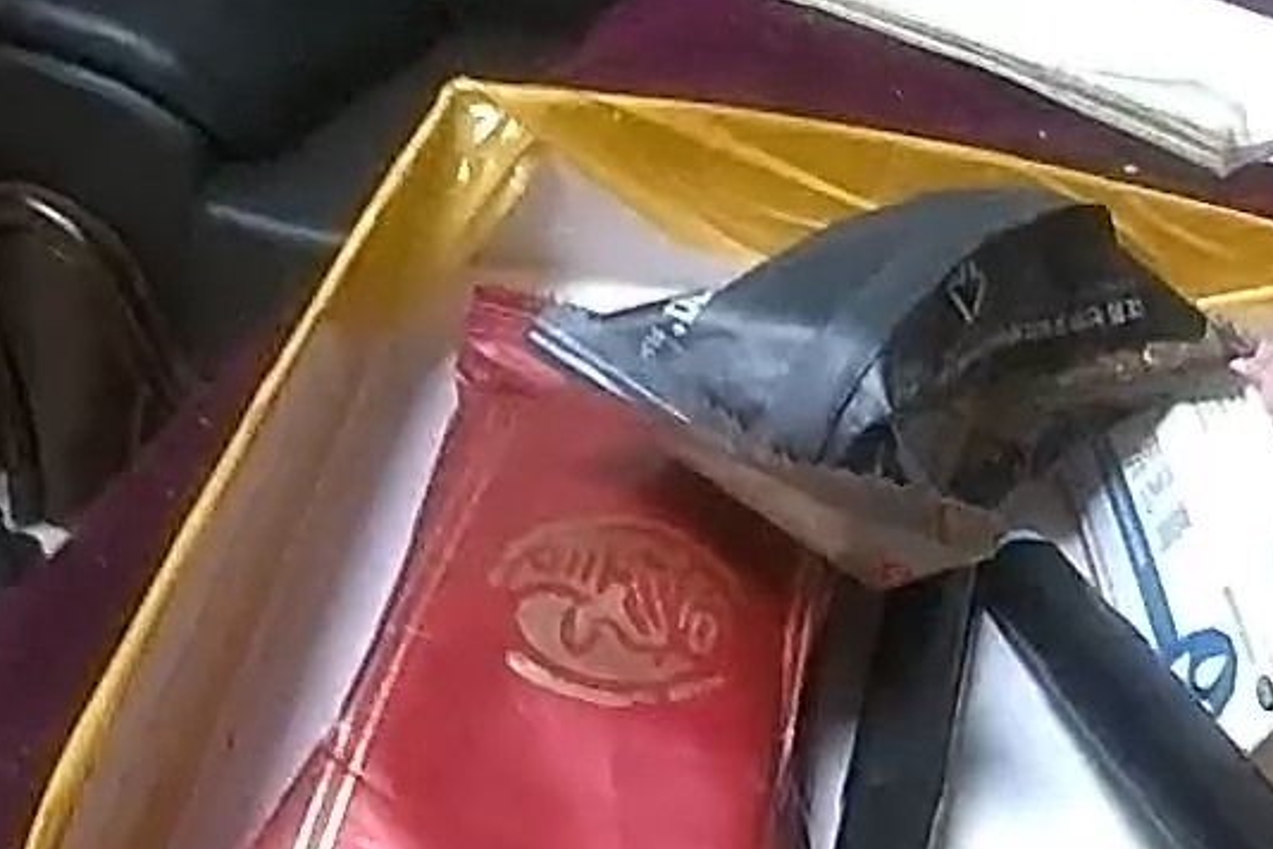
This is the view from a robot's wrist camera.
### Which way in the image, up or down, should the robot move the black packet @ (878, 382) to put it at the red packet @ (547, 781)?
Down

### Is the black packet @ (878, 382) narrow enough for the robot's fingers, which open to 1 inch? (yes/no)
No

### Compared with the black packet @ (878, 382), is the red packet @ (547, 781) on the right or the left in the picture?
Left

